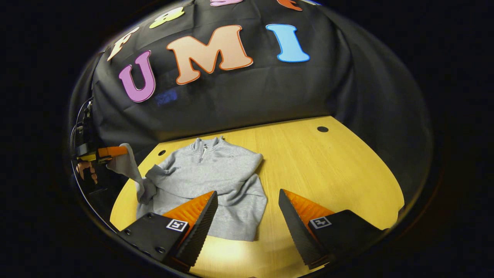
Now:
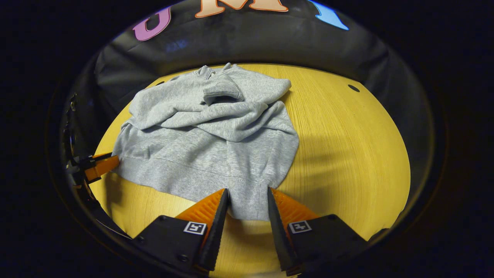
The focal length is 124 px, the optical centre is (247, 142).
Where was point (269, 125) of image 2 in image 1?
[247, 192]
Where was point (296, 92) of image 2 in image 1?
[268, 159]
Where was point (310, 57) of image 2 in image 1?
[280, 113]
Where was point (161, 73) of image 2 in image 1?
[160, 139]
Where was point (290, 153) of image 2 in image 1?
[261, 207]
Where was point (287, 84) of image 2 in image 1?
[259, 159]
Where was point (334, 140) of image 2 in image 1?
[294, 193]
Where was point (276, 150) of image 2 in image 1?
[252, 207]
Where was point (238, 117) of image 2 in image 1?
[226, 194]
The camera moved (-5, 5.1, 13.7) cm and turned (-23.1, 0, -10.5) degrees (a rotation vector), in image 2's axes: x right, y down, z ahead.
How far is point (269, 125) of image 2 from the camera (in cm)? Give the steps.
Match in image 1: (247, 192)
Lens distortion: too large to triangulate
Estimated depth ≈ 19.4 cm
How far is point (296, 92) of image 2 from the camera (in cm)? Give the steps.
Match in image 1: (268, 159)
Lens distortion: too large to triangulate
Estimated depth ≈ 27.5 cm
